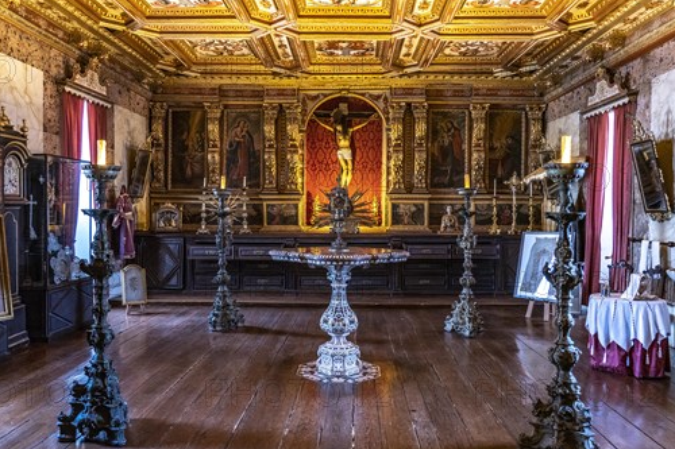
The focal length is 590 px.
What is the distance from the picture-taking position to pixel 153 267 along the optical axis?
11665mm

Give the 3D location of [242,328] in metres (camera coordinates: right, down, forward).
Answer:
(-1.40, 1.52, 8.61)

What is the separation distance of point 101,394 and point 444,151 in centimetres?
985

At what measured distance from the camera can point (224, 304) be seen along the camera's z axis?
851 centimetres

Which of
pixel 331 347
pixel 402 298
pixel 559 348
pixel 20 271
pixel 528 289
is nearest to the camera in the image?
pixel 559 348

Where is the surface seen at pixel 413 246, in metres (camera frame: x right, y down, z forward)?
(1.50, 0.42, 11.52)

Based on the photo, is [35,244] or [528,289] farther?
[528,289]

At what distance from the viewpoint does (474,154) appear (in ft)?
41.6

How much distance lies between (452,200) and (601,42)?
4.59 m

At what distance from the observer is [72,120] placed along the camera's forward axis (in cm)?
890

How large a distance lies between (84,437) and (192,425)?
770 mm

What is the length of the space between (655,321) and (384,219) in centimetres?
715

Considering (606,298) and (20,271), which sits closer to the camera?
(606,298)

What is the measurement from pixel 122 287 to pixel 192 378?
4760 millimetres

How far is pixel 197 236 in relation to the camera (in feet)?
37.9

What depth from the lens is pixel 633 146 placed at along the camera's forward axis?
311 inches

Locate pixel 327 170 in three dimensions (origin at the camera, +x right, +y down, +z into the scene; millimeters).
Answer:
(-229, -1222, 13215)

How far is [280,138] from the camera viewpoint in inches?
508

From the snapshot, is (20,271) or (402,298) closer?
(20,271)

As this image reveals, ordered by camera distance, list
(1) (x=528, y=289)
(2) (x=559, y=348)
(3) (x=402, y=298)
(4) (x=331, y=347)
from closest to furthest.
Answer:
1. (2) (x=559, y=348)
2. (4) (x=331, y=347)
3. (1) (x=528, y=289)
4. (3) (x=402, y=298)

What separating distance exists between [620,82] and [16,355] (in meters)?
9.07

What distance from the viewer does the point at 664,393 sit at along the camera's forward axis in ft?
18.1

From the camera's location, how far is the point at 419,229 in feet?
41.3
